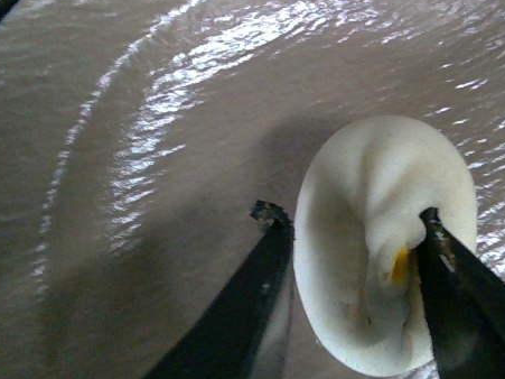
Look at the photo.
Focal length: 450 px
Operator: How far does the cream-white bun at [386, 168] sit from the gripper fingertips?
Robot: Around 0.7 in.
